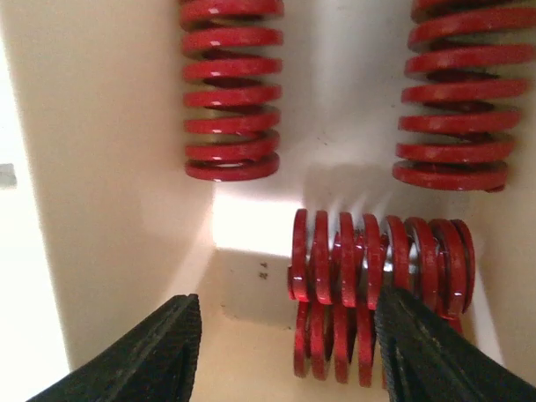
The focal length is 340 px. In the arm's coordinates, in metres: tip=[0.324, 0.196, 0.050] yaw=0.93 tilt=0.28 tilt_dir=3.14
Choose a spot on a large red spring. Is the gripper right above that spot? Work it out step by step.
Large red spring: pixel (452, 9)
Spot straight below the gripper: (287, 289)
Error right in the picture ≈ 0.041 m
Error up in the picture ≈ 0.077 m
Picture right, in the arm's axes = (cos(yaw), sin(yaw)) = (cos(0.93), sin(0.93)) = (0.598, 0.802)
Picture up, in the arm's axes = (-sin(yaw), cos(yaw)) = (-0.802, 0.598)
Move = error right × picture right + error up × picture up = 0.041 × (0.598, 0.802) + 0.077 × (-0.802, 0.598) = (-0.037, 0.079) m
Goal = tip + move = (0.324, 0.196) + (-0.037, 0.079) = (0.287, 0.275) m
Length of the move = √((-0.037)² + 0.079²) = 0.087 m
Lined up (within 0.02 m)? 0.087 ≥ 0.02, so no
